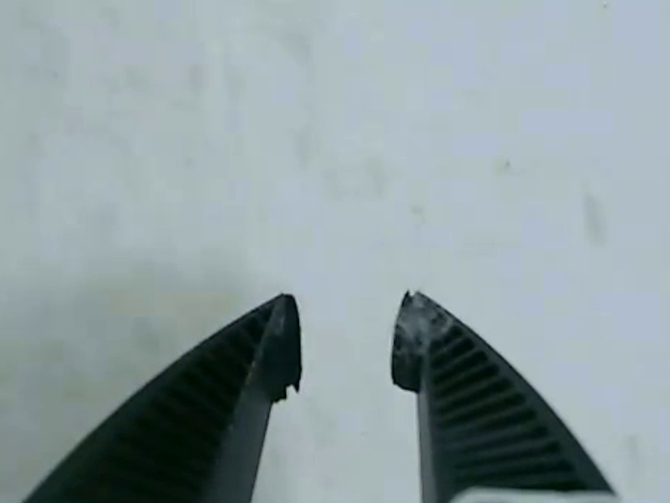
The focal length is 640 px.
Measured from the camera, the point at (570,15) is 9 in away.
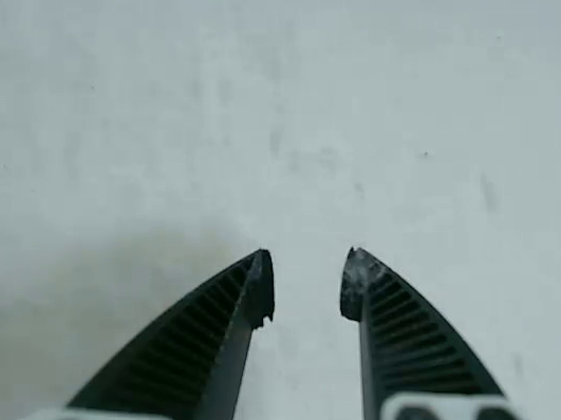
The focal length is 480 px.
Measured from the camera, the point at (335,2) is 8 in away.
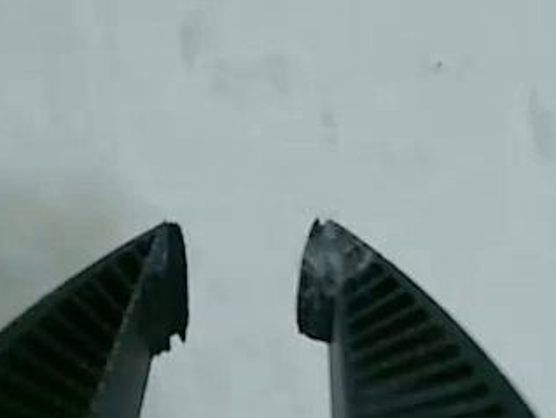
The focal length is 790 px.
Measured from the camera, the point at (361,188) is 8 in away.
